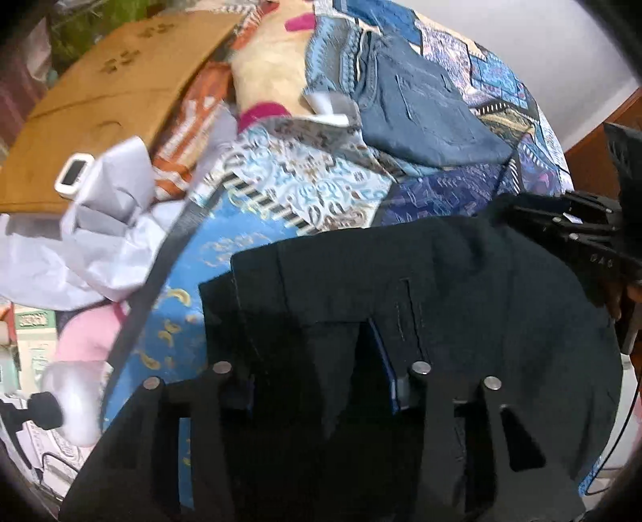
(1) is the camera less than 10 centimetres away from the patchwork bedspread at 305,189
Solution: nope
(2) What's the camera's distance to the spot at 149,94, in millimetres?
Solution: 183 millimetres
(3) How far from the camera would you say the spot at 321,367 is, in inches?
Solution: 3.8 inches
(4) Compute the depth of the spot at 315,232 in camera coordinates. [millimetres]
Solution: 173 millimetres
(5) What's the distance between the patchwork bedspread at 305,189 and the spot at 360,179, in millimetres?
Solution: 46 millimetres
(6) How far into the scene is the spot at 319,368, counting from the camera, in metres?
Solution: 0.097 metres
